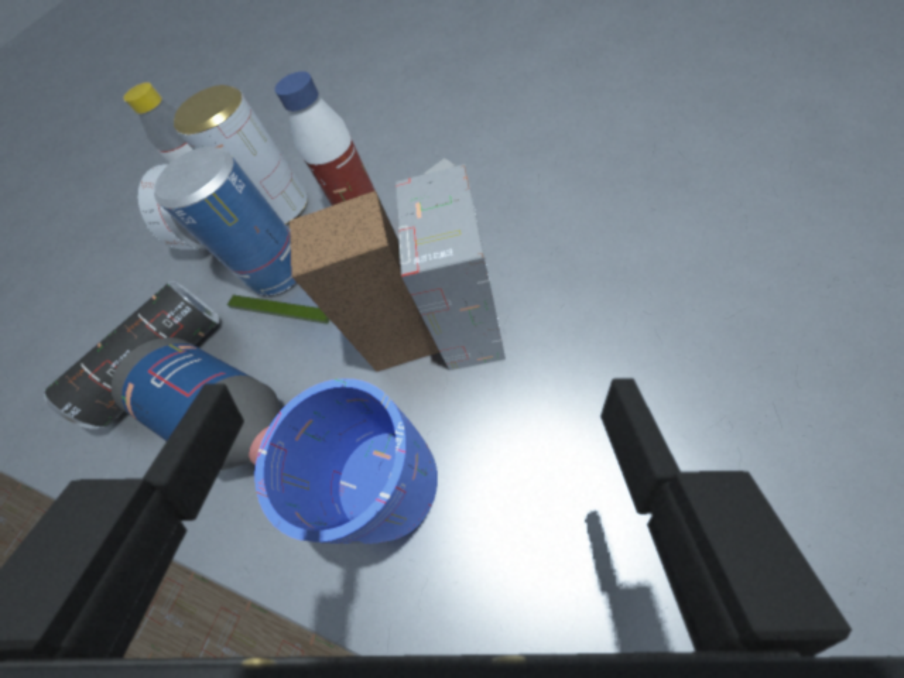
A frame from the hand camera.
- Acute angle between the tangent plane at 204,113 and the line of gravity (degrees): 89
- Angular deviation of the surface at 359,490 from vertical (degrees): 90
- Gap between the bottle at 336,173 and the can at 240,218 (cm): 5
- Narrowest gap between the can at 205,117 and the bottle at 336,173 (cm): 5
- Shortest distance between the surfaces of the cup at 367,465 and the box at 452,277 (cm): 5
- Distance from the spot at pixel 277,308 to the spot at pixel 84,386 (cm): 16
